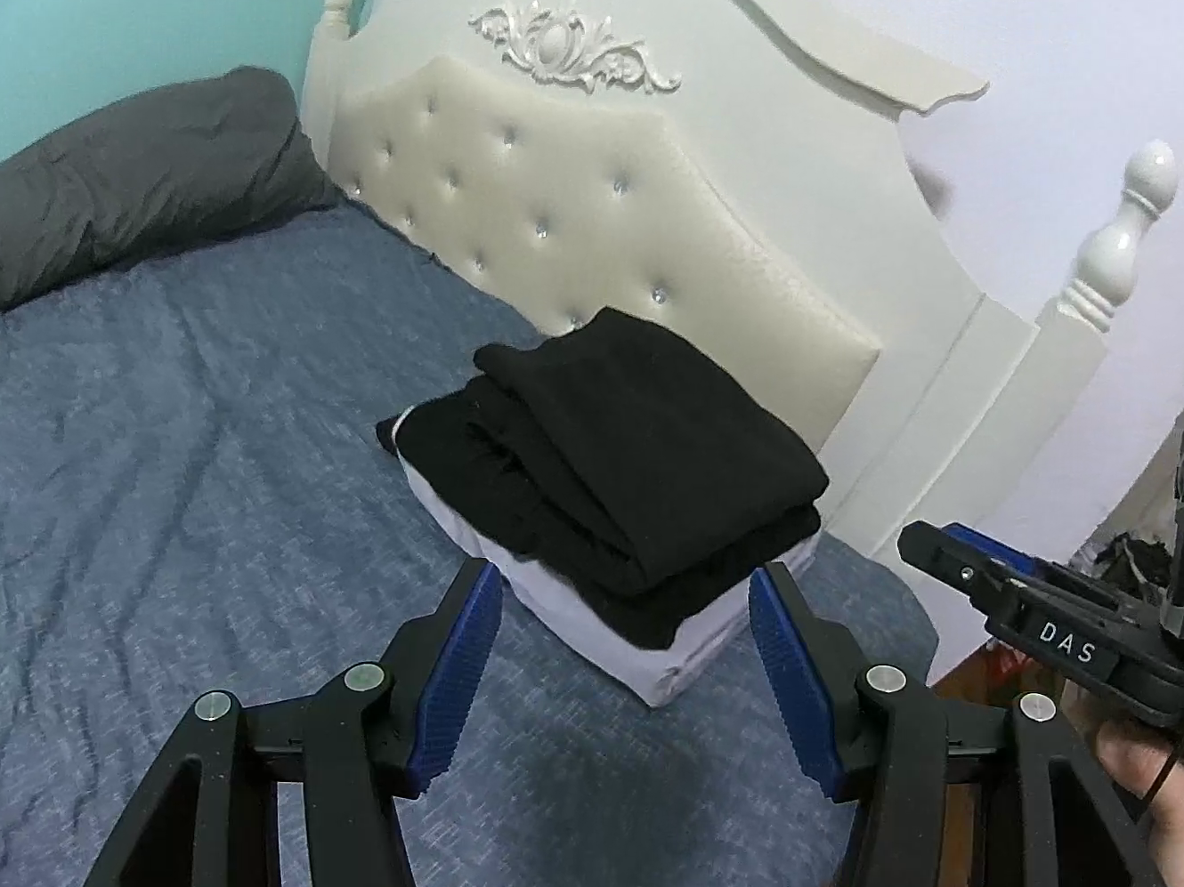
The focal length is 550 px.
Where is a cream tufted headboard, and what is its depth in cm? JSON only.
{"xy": [588, 95], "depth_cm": 59.3}
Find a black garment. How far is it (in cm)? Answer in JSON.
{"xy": [604, 453], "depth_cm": 33.4}
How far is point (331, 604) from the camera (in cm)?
38.9
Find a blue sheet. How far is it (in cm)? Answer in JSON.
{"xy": [158, 505], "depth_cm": 38.1}
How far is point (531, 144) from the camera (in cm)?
65.3
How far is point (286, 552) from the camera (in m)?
0.408
